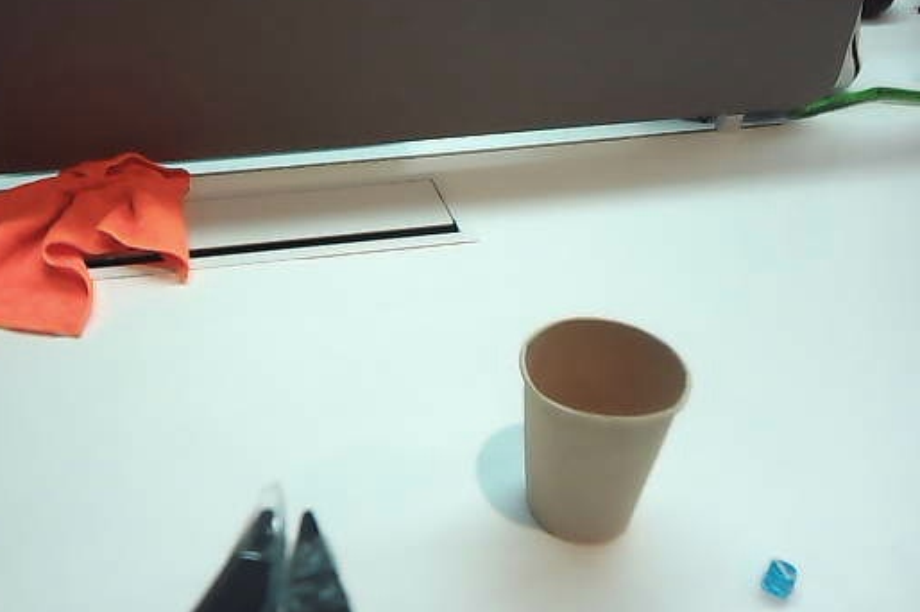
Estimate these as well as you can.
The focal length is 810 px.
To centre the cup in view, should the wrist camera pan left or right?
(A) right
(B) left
(A)
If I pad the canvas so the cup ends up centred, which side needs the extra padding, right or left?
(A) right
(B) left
(A)
